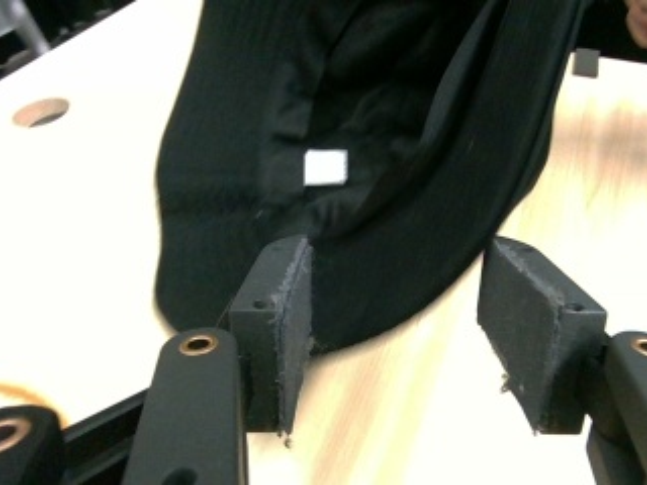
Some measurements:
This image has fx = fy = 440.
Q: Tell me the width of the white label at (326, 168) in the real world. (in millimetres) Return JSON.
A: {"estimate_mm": 29}
